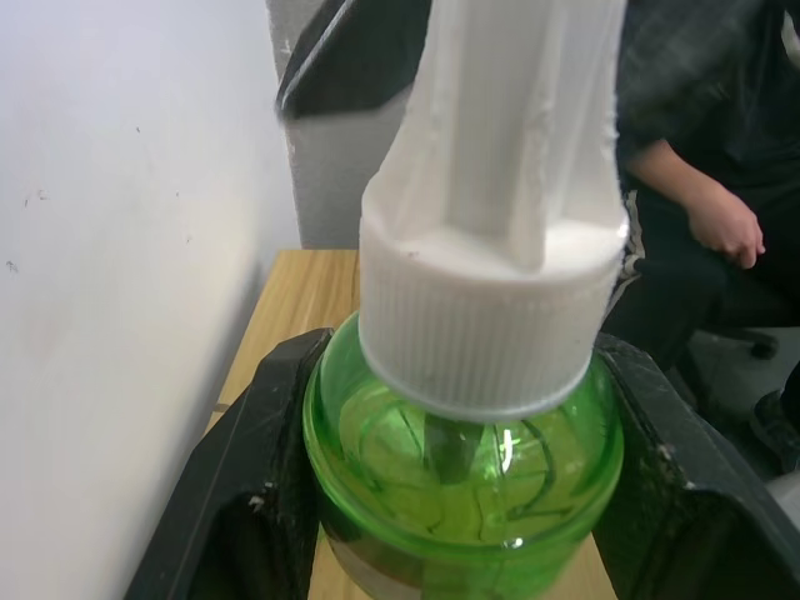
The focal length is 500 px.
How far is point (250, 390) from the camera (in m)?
0.069
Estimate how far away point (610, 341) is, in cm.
7.9
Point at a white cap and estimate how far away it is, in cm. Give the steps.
Position in the image: (495, 221)
Edges: (363, 210), (623, 210)
Size in pixels = 623 − 363 = 260 px
Actual size ≈ 3.0 cm
Depth = focal length × actual size / size in pixels = 500 × 3.0 / 260 = 5.8 cm
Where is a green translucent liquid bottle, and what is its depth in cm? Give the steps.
Position in the image: (404, 524)
Edges: (308, 447), (608, 500)
Size in pixels = √((608 − 308)² + (500 − 447)²) = 305 px
Actual size ≈ 3.9 cm
Depth = focal length × actual size / size in pixels = 500 × 3.9 / 305 = 6.4 cm
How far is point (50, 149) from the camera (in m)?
0.255
